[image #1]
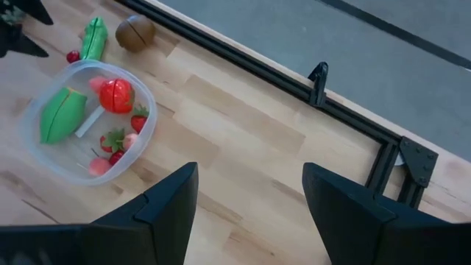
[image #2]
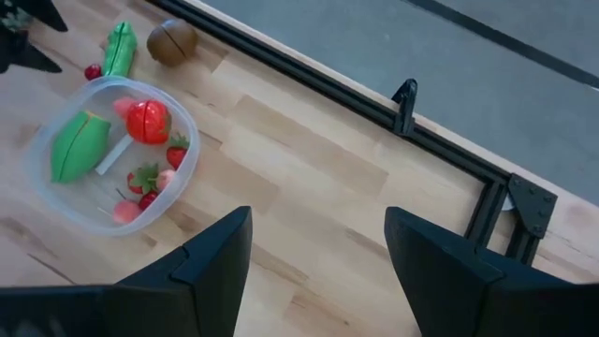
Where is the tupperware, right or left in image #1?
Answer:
left
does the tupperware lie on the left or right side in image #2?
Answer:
left
